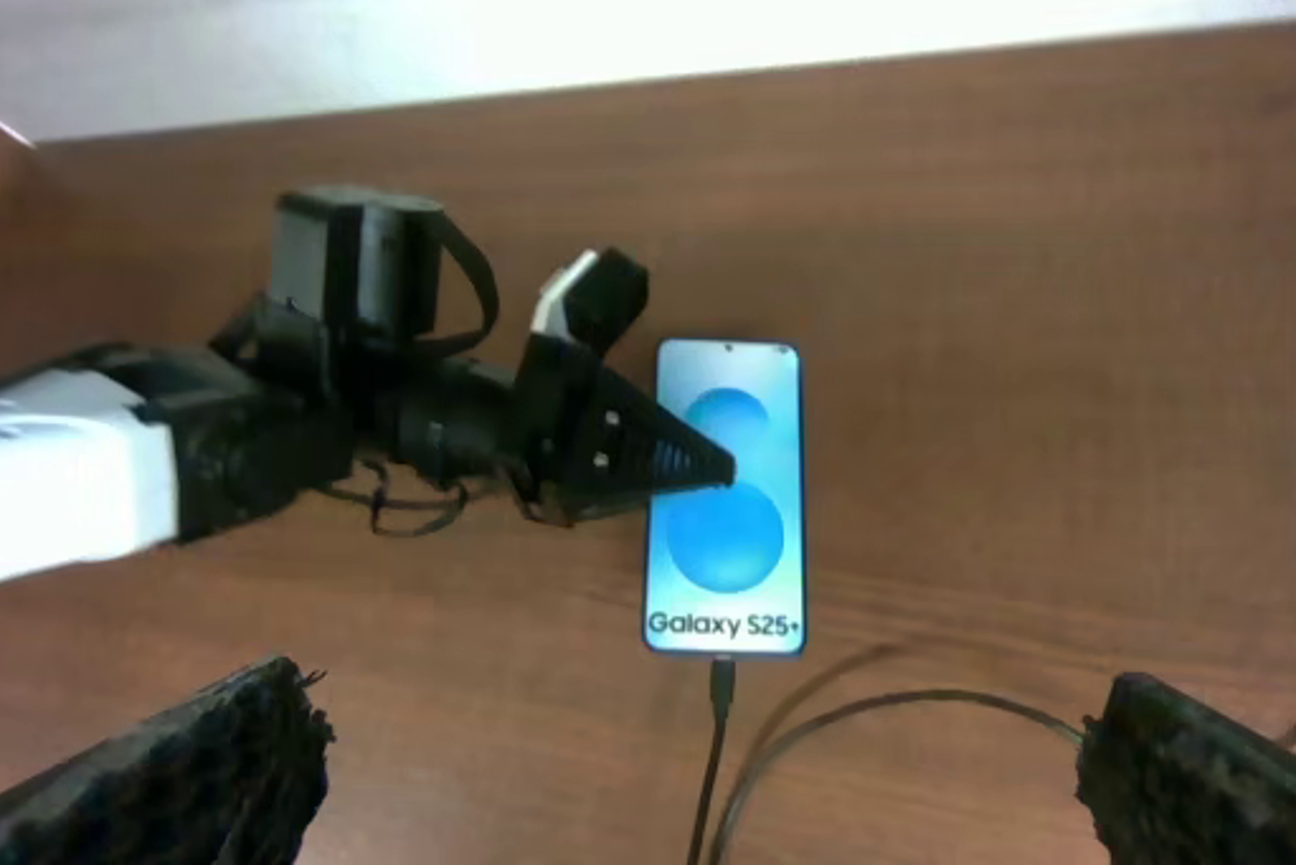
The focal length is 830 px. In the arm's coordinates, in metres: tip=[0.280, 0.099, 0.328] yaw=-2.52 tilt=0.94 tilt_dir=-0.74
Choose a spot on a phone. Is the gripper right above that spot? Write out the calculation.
Phone: at (726, 544)
Spot straight below the gripper: (907, 808)
Offset right in the image ≈ -0.069 m
Offset up in the image ≈ 0.112 m
Image right, in the arm's axes = (cos(yaw), sin(yaw)) = (cos(-2.52), sin(-2.52)) = (-0.813, -0.582)
Image up, in the arm's axes = (-sin(yaw), cos(yaw)) = (0.582, -0.813)
Move = offset right · image right + offset up · image up = -0.069 · (-0.813, -0.582) + 0.112 · (0.582, -0.813) = (0.121, -0.051) m
Target = tip + move = (0.280, 0.099) + (0.121, -0.051) = (0.401, 0.048) m
Distance to move = √(0.121² + (-0.051)²) = 0.131 m
Lined up (within 0.02 m)? 0.131 ≥ 0.02, so no
